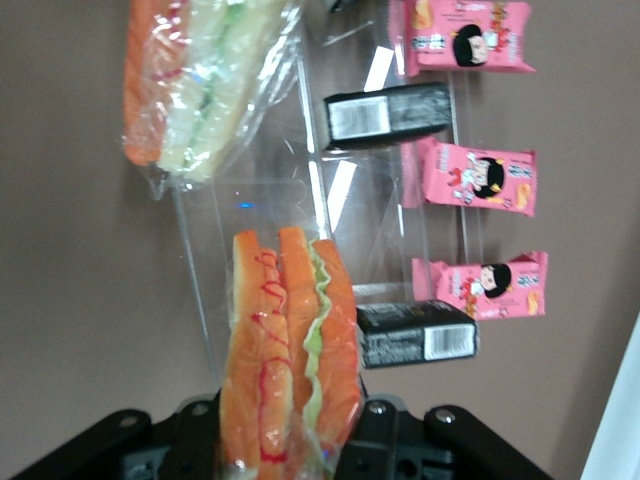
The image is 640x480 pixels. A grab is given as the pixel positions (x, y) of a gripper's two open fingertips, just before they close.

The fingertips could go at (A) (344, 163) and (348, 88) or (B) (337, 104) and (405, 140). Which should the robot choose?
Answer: A

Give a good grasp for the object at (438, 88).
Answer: [[366, 80], [377, 165]]

